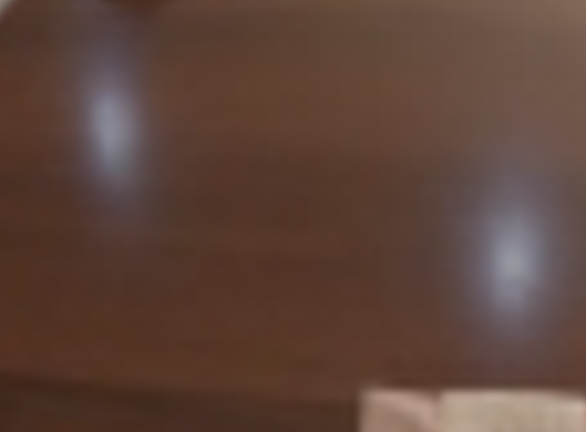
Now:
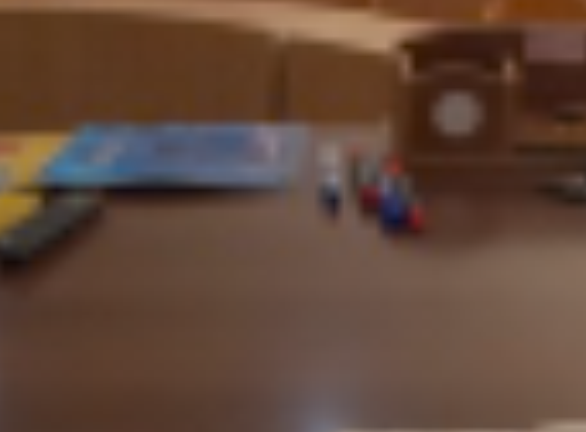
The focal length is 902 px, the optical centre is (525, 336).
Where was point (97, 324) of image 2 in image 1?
[253, 49]
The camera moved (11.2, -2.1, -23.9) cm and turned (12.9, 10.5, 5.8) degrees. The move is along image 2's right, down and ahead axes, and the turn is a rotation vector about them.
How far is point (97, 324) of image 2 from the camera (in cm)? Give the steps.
Same point in image 1: (253, 49)
Lens distortion: too large to triangulate
Depth by eye ≈ 63.4 cm
